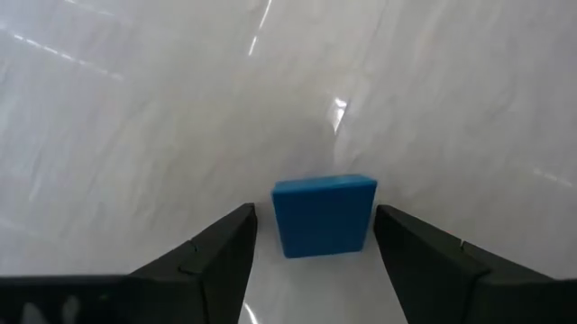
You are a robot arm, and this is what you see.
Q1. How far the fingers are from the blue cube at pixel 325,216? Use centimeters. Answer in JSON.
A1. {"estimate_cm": 2.6}

